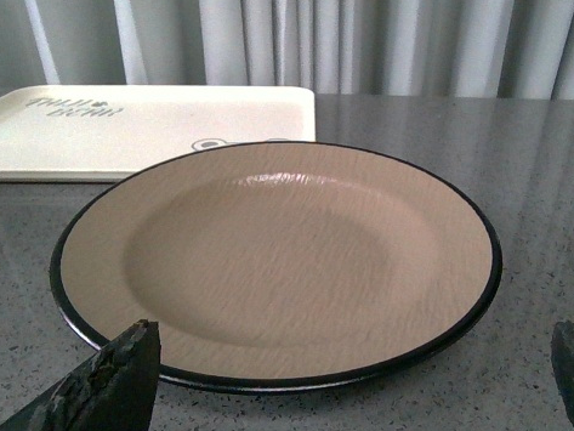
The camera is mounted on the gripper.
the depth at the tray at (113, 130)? 0.532 metres
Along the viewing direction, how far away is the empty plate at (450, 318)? 0.192 metres
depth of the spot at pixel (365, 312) 0.241 metres
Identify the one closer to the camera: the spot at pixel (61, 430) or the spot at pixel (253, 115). the spot at pixel (61, 430)
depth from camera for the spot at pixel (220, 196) 0.324 metres
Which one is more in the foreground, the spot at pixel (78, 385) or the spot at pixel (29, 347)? the spot at pixel (78, 385)
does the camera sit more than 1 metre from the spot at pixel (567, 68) no
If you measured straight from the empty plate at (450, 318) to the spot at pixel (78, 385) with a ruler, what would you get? 0.152 metres
